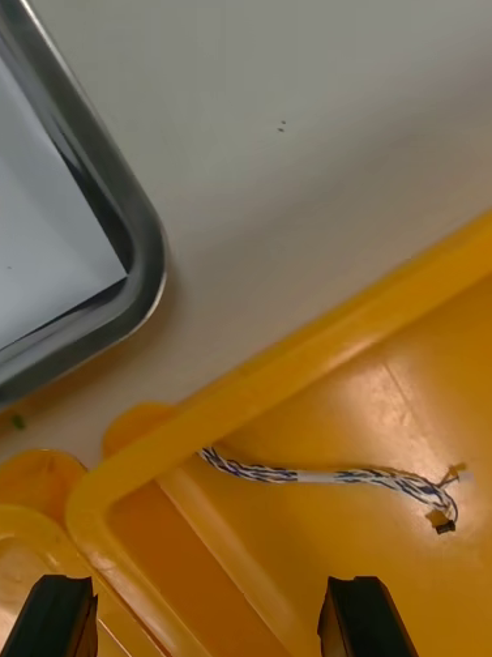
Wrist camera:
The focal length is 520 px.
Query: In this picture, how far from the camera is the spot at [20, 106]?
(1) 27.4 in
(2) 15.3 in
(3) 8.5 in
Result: (3) 8.5 in
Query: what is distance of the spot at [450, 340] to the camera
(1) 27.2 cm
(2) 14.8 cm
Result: (1) 27.2 cm
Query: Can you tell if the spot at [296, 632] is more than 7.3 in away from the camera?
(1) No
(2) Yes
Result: (2) Yes
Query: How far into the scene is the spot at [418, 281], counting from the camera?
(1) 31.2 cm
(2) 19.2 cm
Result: (2) 19.2 cm
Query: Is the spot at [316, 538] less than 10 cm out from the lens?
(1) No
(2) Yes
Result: (1) No
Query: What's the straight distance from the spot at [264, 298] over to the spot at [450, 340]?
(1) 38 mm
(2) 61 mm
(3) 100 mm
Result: (3) 100 mm
